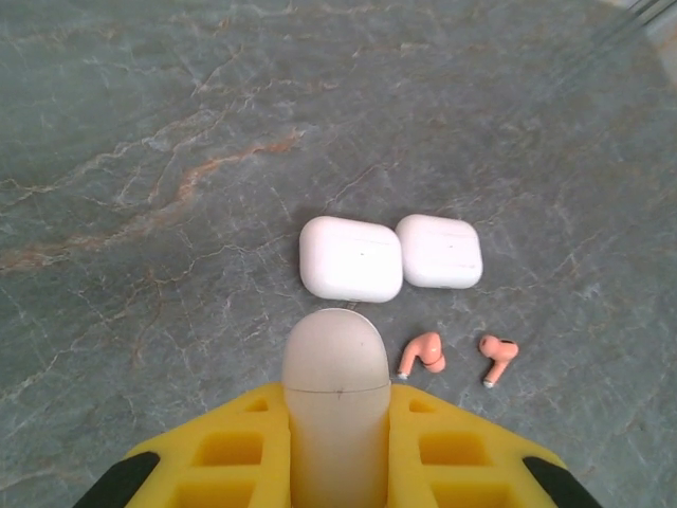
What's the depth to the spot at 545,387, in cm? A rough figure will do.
27 centimetres.

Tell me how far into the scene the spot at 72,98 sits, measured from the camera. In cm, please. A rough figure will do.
20 centimetres.

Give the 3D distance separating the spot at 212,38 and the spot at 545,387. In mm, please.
307 millimetres.

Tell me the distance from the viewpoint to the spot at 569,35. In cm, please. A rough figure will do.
47 centimetres.

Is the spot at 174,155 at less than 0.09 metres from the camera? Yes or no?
No.

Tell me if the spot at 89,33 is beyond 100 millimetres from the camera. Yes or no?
Yes.

